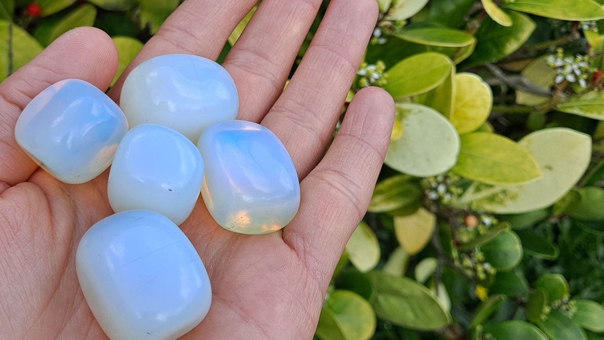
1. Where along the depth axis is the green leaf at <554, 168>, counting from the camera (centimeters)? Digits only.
35.3
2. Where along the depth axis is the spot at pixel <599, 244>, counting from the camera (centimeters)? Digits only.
45.3
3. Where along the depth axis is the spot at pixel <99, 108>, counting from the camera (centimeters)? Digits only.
29.8
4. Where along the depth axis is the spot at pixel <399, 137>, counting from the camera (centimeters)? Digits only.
33.0
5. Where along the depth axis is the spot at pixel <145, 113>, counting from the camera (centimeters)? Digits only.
31.2
